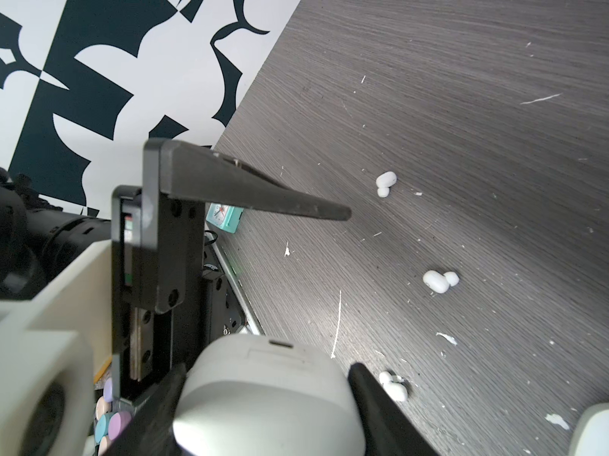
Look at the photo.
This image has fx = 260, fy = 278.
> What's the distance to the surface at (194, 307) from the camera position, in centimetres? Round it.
roughly 14 centimetres
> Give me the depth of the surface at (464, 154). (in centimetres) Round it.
roughly 28 centimetres
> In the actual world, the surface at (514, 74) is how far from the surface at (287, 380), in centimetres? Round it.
roughly 33 centimetres
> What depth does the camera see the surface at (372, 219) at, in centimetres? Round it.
roughly 32 centimetres
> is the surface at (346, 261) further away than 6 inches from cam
yes
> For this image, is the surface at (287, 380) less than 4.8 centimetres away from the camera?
no
